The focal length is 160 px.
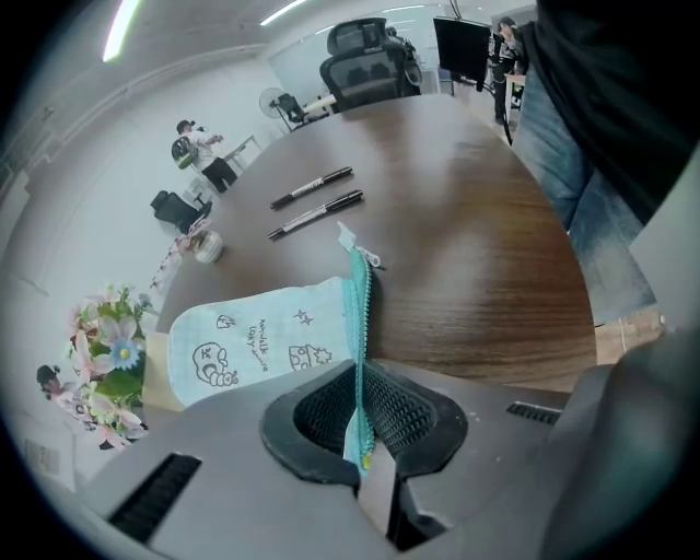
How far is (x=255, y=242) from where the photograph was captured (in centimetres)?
23.4

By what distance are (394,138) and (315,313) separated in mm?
340

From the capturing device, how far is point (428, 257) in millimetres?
137

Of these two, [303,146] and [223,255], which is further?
[303,146]

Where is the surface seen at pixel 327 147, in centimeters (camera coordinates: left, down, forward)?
(6.8, -31.4, 32.2)

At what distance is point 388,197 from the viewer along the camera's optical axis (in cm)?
18.4

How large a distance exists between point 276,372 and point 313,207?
21.4 centimetres

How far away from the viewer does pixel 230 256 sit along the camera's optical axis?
24.5 cm

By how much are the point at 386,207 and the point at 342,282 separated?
0.333ft

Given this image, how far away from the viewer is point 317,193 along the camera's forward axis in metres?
0.237

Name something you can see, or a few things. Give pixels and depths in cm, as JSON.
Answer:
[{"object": "pale blue pencil pouch", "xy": [257, 335], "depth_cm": 15.1}]

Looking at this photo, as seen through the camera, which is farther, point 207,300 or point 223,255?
point 223,255

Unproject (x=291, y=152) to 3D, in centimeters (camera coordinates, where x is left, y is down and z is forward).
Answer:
(19.3, -38.1, 39.9)

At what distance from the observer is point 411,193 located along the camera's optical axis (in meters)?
0.177

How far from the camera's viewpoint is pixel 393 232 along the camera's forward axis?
16.0cm

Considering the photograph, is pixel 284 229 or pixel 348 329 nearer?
pixel 348 329

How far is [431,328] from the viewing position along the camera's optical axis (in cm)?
11.3

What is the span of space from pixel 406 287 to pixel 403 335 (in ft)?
0.128
